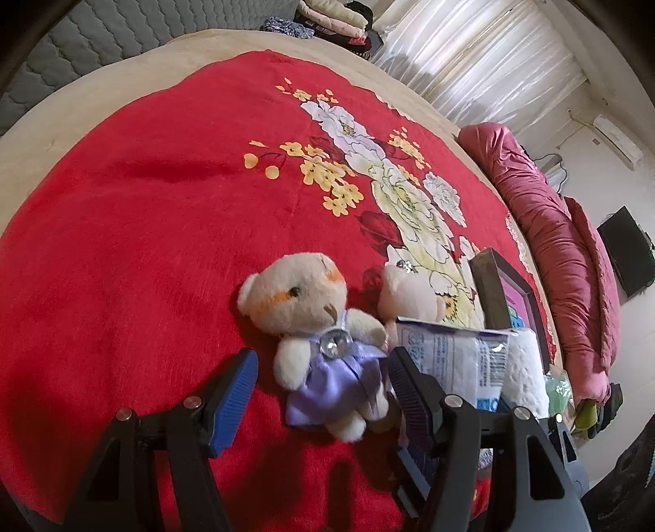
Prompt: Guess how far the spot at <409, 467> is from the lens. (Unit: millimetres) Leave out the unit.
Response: 96

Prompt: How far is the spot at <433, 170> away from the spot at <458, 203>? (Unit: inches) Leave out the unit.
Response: 3.2

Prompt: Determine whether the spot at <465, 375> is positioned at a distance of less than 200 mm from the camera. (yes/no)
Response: Yes

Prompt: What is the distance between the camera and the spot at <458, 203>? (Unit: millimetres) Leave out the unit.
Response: 415

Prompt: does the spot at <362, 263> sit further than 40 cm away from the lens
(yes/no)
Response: No

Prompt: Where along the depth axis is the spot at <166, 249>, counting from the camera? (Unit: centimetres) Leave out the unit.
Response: 12.0

